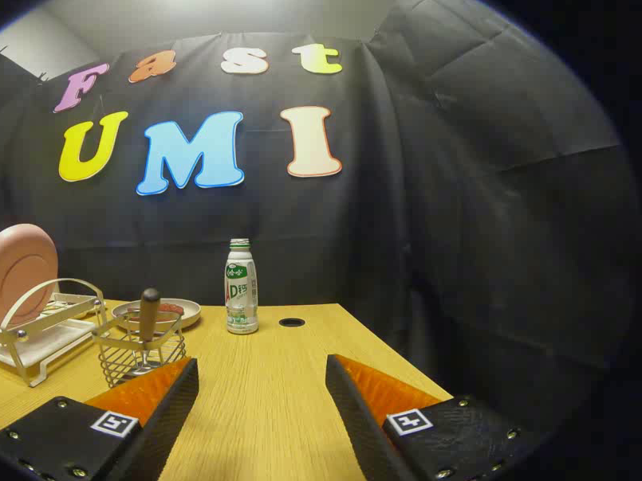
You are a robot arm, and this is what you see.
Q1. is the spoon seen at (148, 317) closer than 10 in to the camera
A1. Yep

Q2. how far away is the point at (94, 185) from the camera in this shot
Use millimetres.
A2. 599 mm

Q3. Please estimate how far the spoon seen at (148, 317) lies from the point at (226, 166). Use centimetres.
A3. 65.3 cm

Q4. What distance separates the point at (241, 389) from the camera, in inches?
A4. 9.2 in

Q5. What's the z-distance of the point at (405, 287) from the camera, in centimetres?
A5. 77.6 cm

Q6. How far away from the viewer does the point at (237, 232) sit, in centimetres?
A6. 68.9 cm

